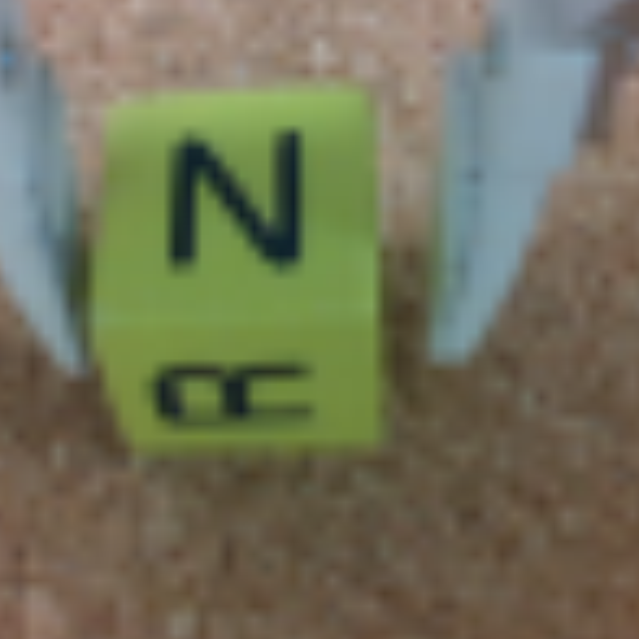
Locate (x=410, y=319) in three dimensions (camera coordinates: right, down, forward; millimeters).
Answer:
(13, 0, 195)

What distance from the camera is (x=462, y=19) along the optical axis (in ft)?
0.711

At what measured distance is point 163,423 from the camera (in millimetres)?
175

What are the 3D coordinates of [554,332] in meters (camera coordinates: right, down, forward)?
(0.033, 0.002, 0.194)

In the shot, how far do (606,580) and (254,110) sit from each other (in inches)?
2.93

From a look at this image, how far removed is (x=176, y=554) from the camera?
18.0 centimetres

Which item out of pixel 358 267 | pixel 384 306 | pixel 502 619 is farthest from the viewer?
pixel 384 306

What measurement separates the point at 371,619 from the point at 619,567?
0.106 ft

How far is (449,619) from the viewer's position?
0.175m

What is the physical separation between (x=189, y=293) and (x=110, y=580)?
47 millimetres

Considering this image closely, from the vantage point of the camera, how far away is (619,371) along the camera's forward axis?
0.190 meters

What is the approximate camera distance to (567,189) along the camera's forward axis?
205 millimetres

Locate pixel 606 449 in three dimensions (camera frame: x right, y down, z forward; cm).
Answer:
(3.8, 1.7, 18.4)

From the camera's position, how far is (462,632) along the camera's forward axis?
0.570 ft

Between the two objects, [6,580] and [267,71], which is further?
[267,71]

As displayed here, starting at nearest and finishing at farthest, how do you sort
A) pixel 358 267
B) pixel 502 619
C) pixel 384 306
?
1. pixel 358 267
2. pixel 502 619
3. pixel 384 306

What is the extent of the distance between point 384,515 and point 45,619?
46mm

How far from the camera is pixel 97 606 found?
177mm

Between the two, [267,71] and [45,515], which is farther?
[267,71]

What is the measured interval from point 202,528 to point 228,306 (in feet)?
0.137

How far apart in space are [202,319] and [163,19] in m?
0.084

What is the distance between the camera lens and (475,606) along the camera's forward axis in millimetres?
175
